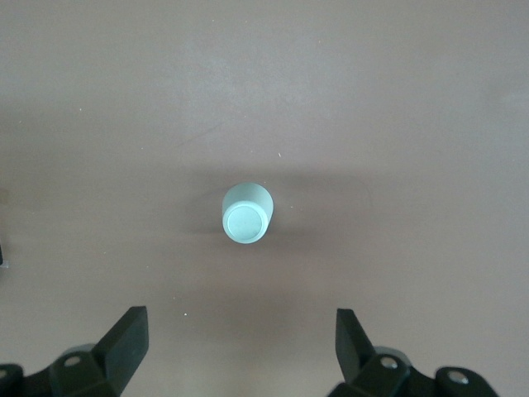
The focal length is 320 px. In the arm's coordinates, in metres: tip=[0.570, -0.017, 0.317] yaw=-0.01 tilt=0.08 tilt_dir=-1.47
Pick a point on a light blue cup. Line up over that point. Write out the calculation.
Light blue cup: pixel (246, 203)
Where the gripper would land: (254, 211)
Gap right in the image: about -0.008 m
Gap up in the image: about 0.010 m
Image right, in the arm's axes = (cos(yaw), sin(yaw)) = (cos(-0.01), sin(-0.01)) = (1.000, -0.010)
Image up, in the arm's axes = (-sin(yaw), cos(yaw)) = (0.010, 1.000)
Move = gap right * image right + gap up * image up = -0.008 * (1.000, -0.010) + 0.010 * (0.010, 1.000) = (-0.008, 0.010) m
Goal = tip + move = (0.570, -0.017) + (-0.008, 0.010) = (0.562, -0.007) m
Length of the move = sqrt((-0.008)^2 + 0.010^2) = 0.013 m
Already lined up (within 0.02 m)? 0.013 < 0.02, so yes
